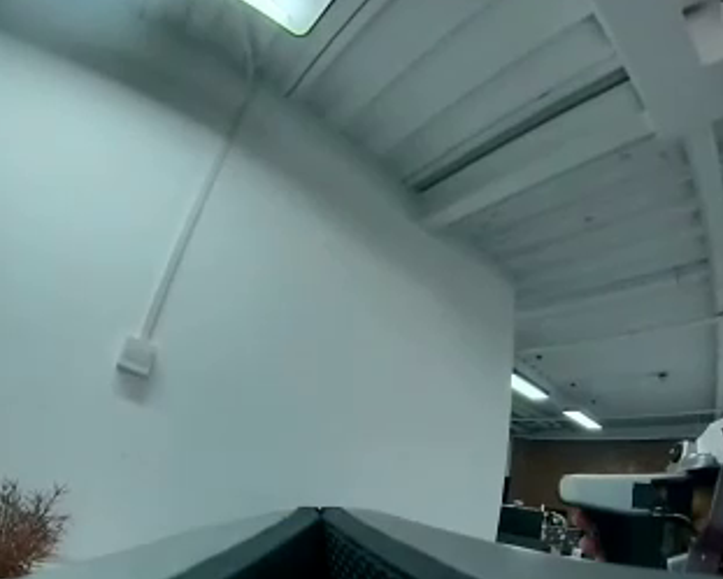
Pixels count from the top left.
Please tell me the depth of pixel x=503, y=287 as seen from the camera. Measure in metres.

2.33 m.

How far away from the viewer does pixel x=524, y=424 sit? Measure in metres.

5.40 m.

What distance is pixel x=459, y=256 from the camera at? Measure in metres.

2.02 m.

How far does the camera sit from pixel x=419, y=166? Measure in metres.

1.76 m.

